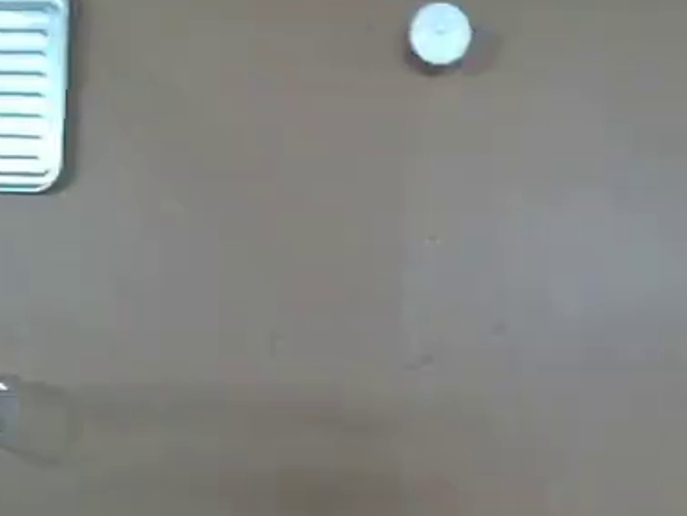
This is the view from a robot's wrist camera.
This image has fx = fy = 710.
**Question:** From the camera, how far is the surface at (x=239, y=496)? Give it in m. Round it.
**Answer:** 0.65 metres

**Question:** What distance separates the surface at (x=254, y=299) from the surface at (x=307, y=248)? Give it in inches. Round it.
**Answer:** 3 inches

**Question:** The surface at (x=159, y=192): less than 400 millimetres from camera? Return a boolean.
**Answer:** false

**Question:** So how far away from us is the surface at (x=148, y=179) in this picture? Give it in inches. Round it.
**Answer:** 27 inches

